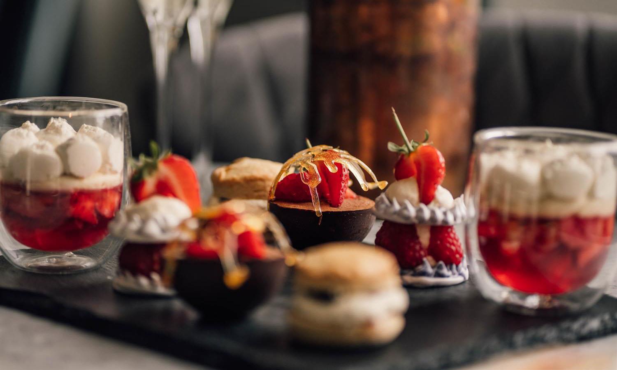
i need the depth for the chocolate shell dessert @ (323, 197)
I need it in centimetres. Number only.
68.8

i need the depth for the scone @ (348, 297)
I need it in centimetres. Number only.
52.1

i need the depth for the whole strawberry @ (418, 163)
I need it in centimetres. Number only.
63.7

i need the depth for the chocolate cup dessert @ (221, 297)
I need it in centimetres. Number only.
54.3

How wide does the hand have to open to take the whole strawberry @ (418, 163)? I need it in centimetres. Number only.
2.7

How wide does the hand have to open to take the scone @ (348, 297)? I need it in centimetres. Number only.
4.9

